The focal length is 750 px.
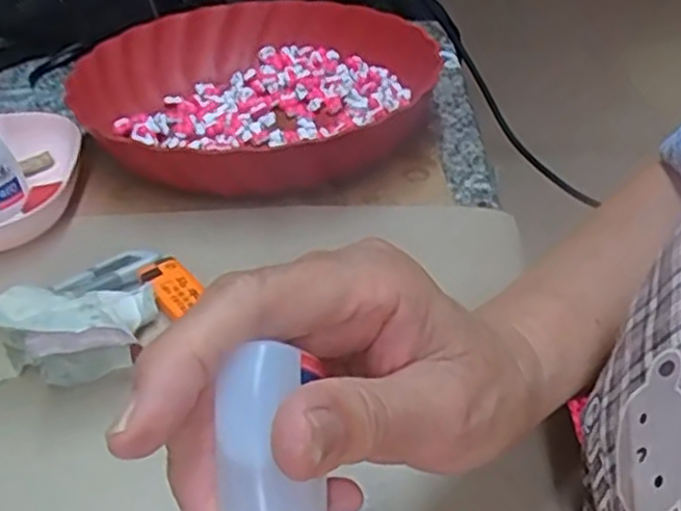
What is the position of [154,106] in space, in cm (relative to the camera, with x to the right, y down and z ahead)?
(-14.7, -11.8, 61.3)

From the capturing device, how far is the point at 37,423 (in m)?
0.35

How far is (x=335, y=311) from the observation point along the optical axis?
185mm

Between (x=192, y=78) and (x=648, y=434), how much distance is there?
0.49 metres

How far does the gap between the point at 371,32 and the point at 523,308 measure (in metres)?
0.39

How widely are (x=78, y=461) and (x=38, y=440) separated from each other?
2.1 cm

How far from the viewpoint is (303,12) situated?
2.046 ft

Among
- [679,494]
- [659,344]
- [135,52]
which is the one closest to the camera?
[679,494]

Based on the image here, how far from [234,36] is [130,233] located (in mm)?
229

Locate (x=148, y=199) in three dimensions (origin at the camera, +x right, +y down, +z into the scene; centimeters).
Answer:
(-12.0, -3.4, 47.9)

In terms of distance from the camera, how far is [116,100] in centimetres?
57.8

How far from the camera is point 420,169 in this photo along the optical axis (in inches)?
19.71

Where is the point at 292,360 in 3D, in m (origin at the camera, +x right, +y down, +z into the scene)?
(-0.011, 0.025, 0.180)

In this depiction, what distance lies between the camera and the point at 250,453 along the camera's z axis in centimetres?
16.8

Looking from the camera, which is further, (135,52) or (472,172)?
(135,52)

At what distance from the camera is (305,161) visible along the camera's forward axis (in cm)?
43.5

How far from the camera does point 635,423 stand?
0.22m

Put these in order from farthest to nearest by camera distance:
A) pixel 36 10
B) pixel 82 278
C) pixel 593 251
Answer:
1. pixel 36 10
2. pixel 82 278
3. pixel 593 251

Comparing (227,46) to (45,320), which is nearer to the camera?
(45,320)

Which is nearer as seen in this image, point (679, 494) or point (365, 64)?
point (679, 494)

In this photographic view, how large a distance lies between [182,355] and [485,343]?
0.09m

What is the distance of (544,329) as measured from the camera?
0.26 metres

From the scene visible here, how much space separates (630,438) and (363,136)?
0.891 feet
